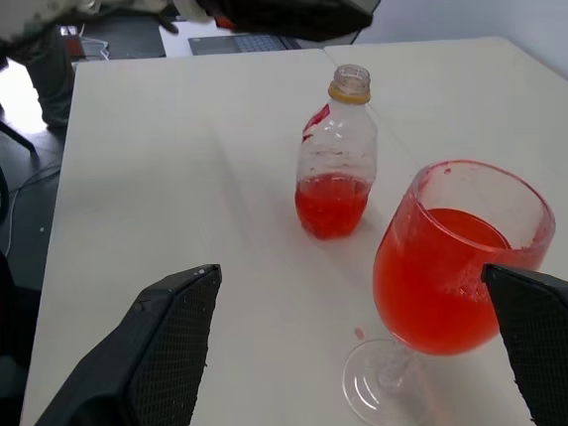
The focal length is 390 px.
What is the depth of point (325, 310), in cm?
31.5
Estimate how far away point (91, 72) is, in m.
0.552
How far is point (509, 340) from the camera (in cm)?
9.2
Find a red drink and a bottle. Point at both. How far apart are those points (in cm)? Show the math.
Red drink: pixel (331, 201), depth ≈ 32.8 cm
Bottle: pixel (338, 153), depth ≈ 30.4 cm
Offset in the image plane ≈ 3.5 cm
Depth offset = 32.8 - 30.4 = 2.4 cm
Straight-line distance = sqrt(offset in the image plane^2 + depth offset^2) = sqrt(3.5^2 + 2.4^2) = 4.2 cm
